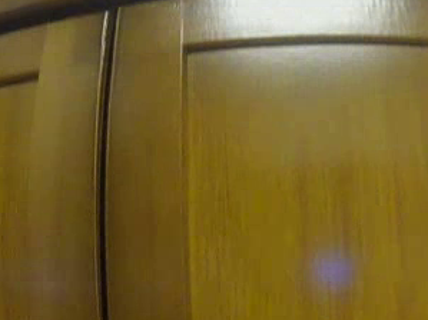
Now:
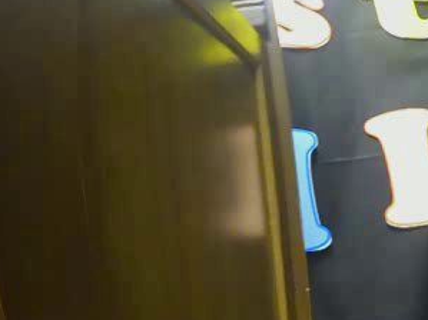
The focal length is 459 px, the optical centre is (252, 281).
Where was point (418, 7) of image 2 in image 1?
out of view
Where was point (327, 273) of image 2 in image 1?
out of view
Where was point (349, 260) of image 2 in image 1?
out of view
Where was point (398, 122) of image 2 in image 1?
out of view
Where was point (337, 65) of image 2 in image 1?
out of view
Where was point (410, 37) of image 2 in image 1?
out of view
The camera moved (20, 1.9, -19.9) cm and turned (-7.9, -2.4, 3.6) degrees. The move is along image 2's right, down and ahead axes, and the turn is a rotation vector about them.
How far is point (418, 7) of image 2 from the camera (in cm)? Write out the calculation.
Match in image 1: out of view, so can't triangulate
Depth ≈ 100.8 cm
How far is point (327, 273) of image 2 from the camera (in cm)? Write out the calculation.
Match in image 1: out of view, so can't triangulate
Depth ≈ 105.8 cm
